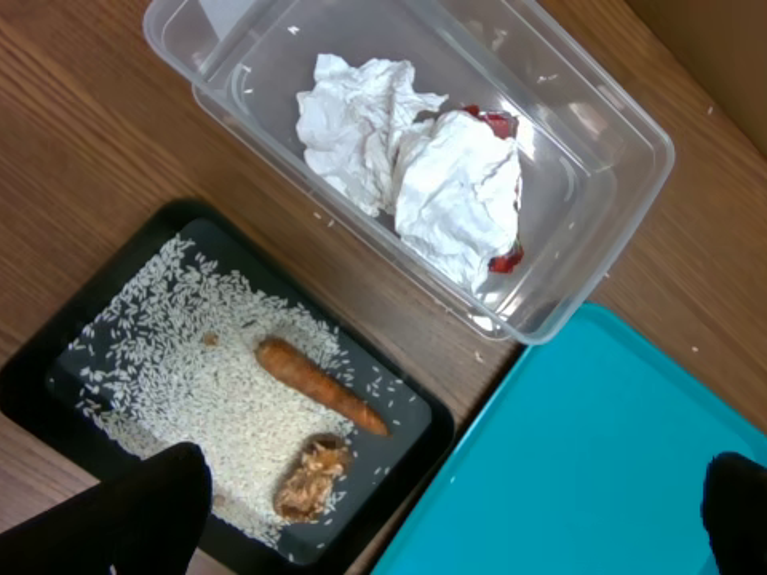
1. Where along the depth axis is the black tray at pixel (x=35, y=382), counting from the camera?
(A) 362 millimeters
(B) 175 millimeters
(A)
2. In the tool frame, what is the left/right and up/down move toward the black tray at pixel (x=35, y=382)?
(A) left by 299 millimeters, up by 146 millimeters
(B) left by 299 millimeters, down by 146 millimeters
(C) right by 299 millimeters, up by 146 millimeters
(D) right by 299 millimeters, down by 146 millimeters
(B)
